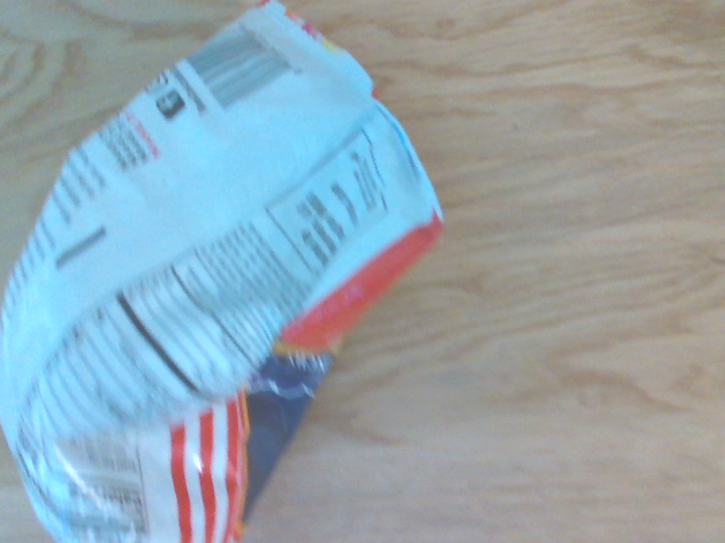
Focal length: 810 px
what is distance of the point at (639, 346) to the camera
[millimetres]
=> roughly 261 mm
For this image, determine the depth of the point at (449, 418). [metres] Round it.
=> roughly 0.27 m
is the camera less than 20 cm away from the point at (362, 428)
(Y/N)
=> N
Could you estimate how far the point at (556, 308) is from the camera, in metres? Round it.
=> roughly 0.27 m
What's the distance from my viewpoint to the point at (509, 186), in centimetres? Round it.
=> roughly 27 cm
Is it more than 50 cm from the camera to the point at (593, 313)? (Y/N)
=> N
